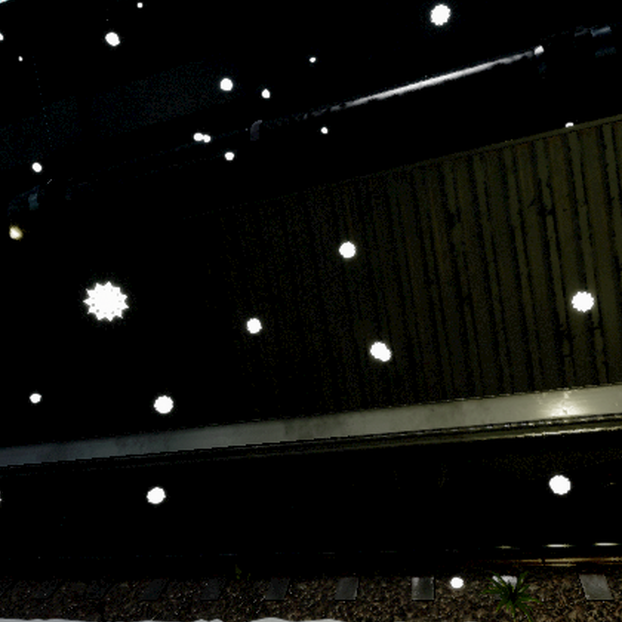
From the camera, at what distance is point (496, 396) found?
4529mm

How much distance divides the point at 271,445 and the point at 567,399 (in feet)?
9.91

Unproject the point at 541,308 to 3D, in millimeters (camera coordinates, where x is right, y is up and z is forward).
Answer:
(2214, 6, 4446)

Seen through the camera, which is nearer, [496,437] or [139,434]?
[496,437]

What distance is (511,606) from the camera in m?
3.95

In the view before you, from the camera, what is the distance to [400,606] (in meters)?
4.34

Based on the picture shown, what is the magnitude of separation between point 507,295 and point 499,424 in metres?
1.25

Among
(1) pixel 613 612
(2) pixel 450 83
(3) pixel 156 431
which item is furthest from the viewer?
(2) pixel 450 83

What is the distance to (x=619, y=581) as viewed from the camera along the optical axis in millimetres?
4039

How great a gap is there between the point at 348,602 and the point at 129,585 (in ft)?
9.15

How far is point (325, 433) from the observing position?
496 centimetres

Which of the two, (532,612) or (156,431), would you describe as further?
(156,431)

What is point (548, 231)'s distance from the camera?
14.4 ft

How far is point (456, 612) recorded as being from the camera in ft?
13.5

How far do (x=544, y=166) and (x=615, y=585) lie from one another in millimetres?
3872

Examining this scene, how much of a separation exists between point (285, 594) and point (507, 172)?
15.7ft

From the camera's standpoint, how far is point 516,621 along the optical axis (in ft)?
12.7

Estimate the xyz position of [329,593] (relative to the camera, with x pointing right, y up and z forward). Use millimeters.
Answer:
(198, -2939, 4725)

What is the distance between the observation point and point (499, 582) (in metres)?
4.29

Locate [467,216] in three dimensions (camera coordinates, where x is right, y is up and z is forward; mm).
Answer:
(1533, 898, 4617)

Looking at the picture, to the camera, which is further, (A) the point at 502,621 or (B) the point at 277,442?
(B) the point at 277,442

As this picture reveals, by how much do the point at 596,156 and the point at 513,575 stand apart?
4.00m

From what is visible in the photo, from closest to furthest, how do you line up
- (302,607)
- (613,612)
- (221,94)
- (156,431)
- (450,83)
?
(613,612) → (302,607) → (156,431) → (450,83) → (221,94)
